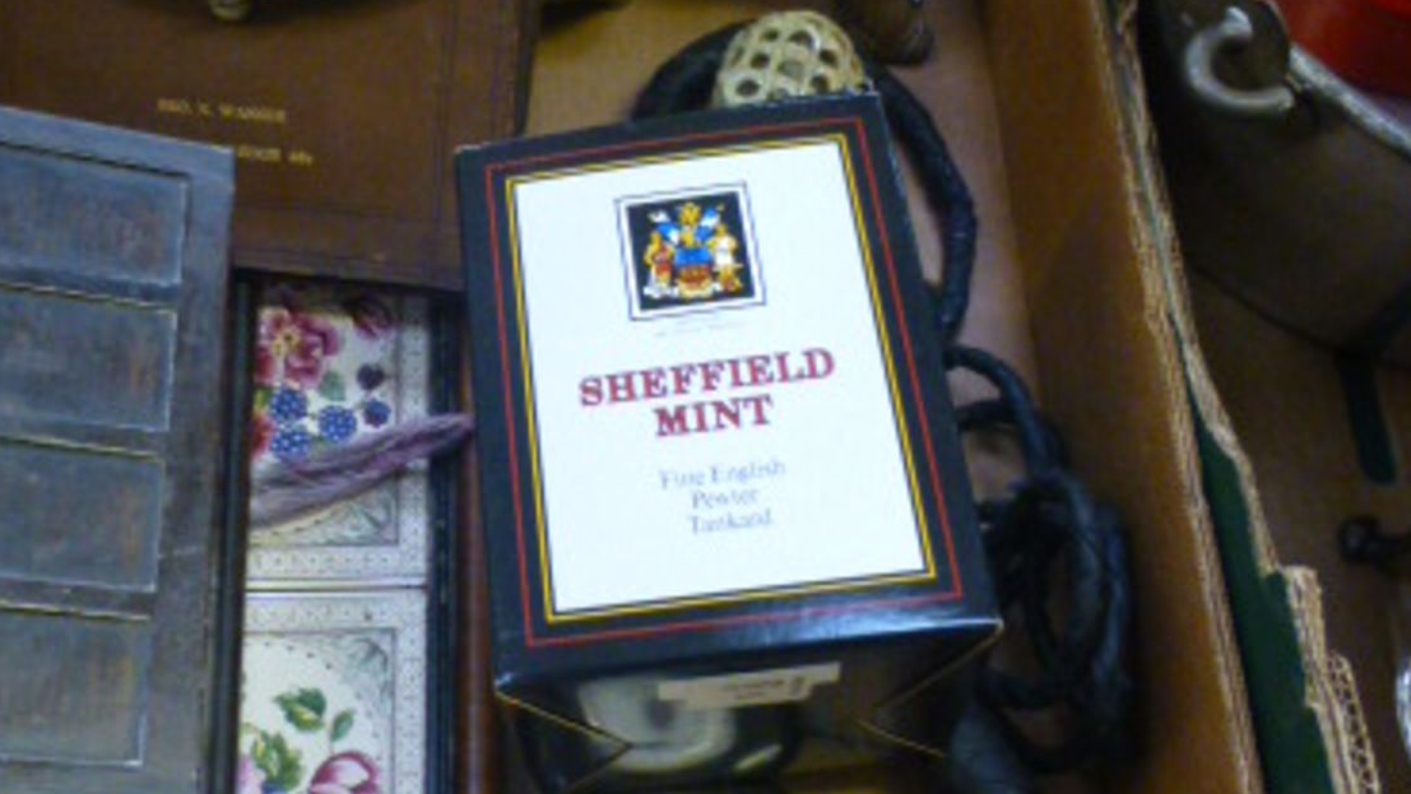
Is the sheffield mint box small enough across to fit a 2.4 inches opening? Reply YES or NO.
NO

